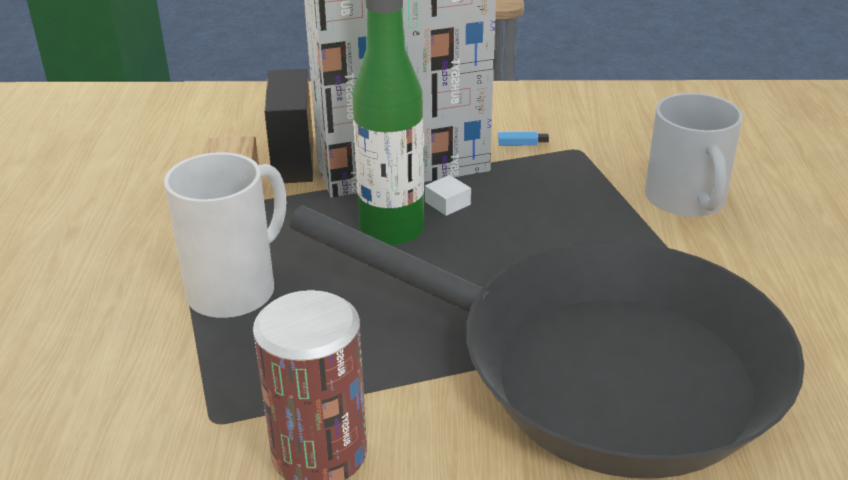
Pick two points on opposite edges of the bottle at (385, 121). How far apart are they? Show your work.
True size: about 5.8 cm
Edge pixels: (354, 122), (422, 121)
Size in the image = sqrt((422 - 354)^2 + (122 - 121)^2) = 68 px
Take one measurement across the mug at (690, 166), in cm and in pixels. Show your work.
True size: about 11.9 cm
Edge pixels: (682, 215), (702, 94)
Size in the image = sqrt((702 - 682)^2 + (215 - 94)^2) = 123 px
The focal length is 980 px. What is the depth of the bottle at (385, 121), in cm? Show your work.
Distance = focal length * true size / size in the image = 980 * 5.8 / 68 = 83.6 cm
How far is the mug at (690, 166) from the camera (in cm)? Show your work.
Distance = focal length * true size / size in the image = 980 * 11.9 / 123 = 94.8 cm
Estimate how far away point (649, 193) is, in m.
0.943
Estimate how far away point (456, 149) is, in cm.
96.7
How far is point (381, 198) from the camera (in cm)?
86.1
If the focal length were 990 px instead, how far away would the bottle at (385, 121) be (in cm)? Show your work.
Distance = focal length * true size / size in the image = 990 * 5.8 / 68 = 84.4 cm
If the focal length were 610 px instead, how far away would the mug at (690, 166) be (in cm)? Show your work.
Distance = focal length * true size / size in the image = 610 * 11.9 / 123 = 59.0 cm
